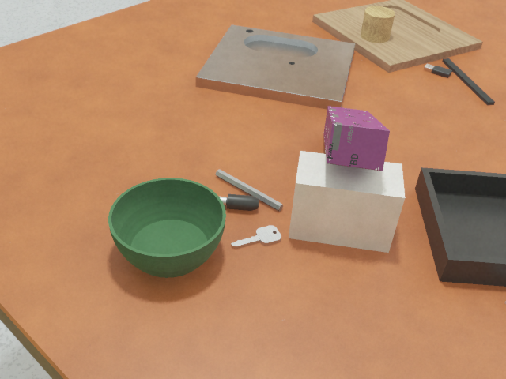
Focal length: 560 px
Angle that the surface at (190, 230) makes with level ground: 0 degrees
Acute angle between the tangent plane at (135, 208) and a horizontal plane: 72 degrees
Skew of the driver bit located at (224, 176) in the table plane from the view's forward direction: 54 degrees
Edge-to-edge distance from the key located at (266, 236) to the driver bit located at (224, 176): 2.3 cm
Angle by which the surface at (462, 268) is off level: 90 degrees
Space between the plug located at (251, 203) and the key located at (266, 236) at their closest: 2.4 cm
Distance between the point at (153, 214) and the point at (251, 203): 9.1 cm
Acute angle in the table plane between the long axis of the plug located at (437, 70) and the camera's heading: 59 degrees
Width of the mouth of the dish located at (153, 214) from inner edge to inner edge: 9.2 cm
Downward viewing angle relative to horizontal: 40 degrees
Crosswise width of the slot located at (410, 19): 3.7 cm
